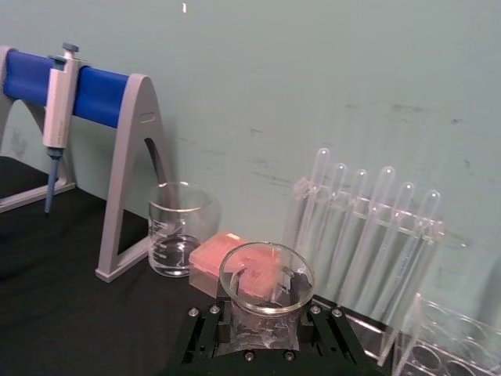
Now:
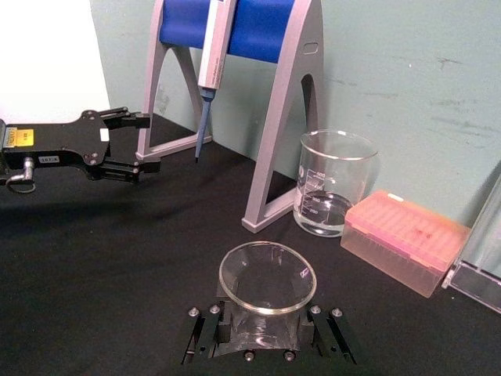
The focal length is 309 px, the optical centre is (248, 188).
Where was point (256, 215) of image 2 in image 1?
[108, 265]
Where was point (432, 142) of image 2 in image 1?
[254, 191]
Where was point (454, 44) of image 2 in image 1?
[257, 119]
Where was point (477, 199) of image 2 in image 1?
[289, 234]
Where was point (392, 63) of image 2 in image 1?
[219, 128]
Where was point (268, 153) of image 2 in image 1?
[114, 208]
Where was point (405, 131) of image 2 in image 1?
[235, 181]
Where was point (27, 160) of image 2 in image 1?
out of view
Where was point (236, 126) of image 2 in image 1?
[99, 173]
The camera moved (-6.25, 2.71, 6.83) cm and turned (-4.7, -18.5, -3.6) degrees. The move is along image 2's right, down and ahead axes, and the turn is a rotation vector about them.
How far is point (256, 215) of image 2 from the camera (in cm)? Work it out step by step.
Same point in image 1: (108, 265)
Lens distortion: small
Corrected for the turn = (108, 265) rotated by (4.7, 18.5, 3.6) degrees = (214, 228)
Shift in x = 214 - 256 = -42 px
Pixels from centre = 214 - 248 = -34 px
Depth = (focal length × move right - pixels from centre × move ahead) / shift = (309 × (-6.25) - (-34) × 6.83) / (-42) = (-1931.25 - (-232.22)) / (-42) = -1699.03 / (-42) = 40.5 cm
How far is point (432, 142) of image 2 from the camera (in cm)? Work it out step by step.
Same point in image 1: (254, 191)
Lens distortion: small
Corrected for the turn = (254, 191) rotated by (4.7, 18.5, 3.6) degrees = (359, 168)
Shift in x = 359 - 432 = -73 px
Pixels from centre = 359 - 248 = 111 px
Depth = (focal length × move right - pixels from centre × move ahead) / shift = (309 × (-6.25) - 111 × 6.83) / (-73) = (-1931.25 - 758.13) / (-73) = -2689.38 / (-73) = 36.8 cm
